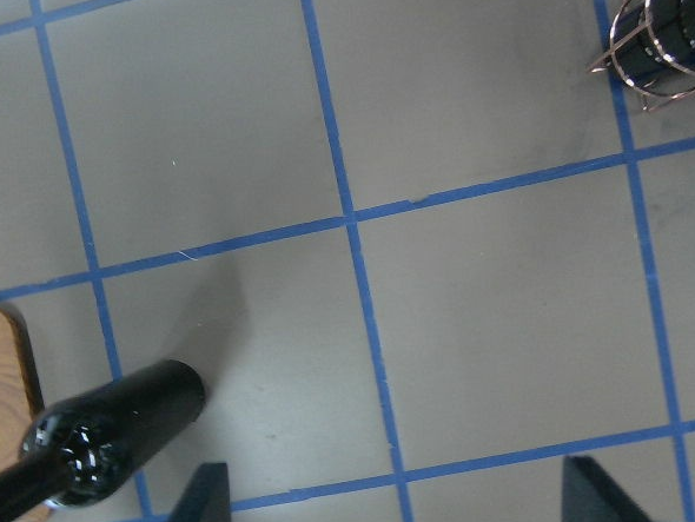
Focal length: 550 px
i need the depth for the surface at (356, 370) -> About 19.4 inches
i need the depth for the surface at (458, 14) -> About 18.7 inches
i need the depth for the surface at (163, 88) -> About 19.6 inches
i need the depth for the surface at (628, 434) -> About 18.7 inches
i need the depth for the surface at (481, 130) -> About 18.8 inches
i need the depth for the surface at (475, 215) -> About 18.9 inches
